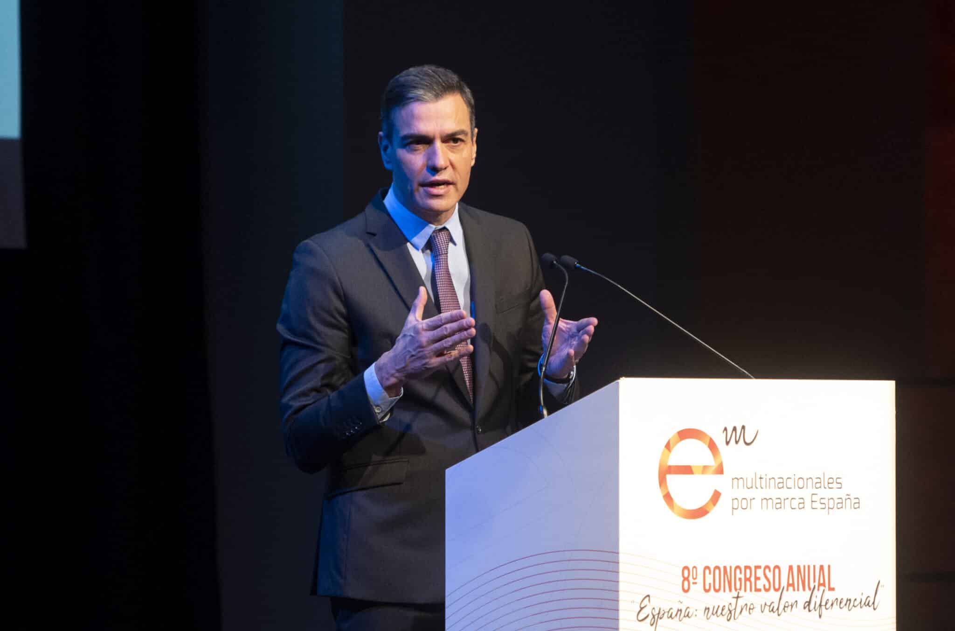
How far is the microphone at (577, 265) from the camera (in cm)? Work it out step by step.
Edges: (558, 258), (753, 376)
True size across the view ≈ 37.9 cm
Size in pixels = sqrt((753 - 558)^2 + (376 - 258)^2) = 228 px
Focal length ≈ 4220 px
Distance = focal length * true size / size in pixels = 4220 * 37.9 / 228 = 701.5 cm
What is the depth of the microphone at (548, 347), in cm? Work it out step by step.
Edges: (551, 253), (548, 415)
True size across the view ≈ 26.7 cm
Size in pixels = sqrt((551 - 548)^2 + (415 - 253)^2) = 162 px
Distance = focal length * true size / size in pixels = 4220 * 26.7 / 162 = 695.5 cm
